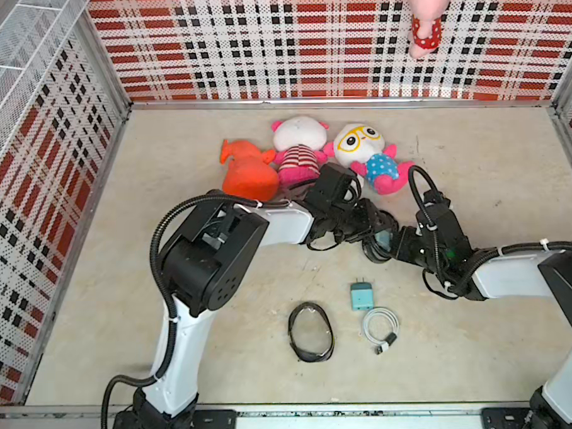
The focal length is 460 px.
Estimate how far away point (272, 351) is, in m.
0.838
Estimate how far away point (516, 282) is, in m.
0.611
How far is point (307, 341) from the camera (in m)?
0.845
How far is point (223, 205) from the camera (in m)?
0.599
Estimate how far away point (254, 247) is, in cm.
56.9
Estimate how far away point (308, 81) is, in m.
1.267
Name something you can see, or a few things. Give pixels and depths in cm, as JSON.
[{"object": "teal charger bottom", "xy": [362, 295], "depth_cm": 88.2}, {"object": "white coiled cable", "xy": [382, 346], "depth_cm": 82.8}]
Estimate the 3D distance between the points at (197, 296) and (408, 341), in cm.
46.6
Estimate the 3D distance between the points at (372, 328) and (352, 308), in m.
0.051
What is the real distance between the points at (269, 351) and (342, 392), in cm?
14.7
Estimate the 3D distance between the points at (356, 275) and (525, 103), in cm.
70.5
